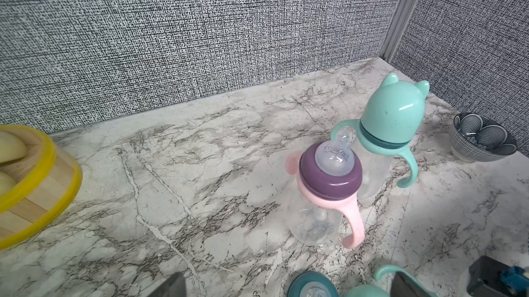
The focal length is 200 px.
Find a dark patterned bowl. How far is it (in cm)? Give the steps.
Location: (498, 143)
Edge pixels: (450, 137), (513, 137)
Apparent size = 513 − 450 = 63 px
Real size ≈ 12.0 cm
Depth = focal length × real size ÷ apparent size = 200 × 12.0 ÷ 63 = 38.1 cm
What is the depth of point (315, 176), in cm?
19.6
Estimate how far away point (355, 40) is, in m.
0.628
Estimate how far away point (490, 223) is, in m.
0.342
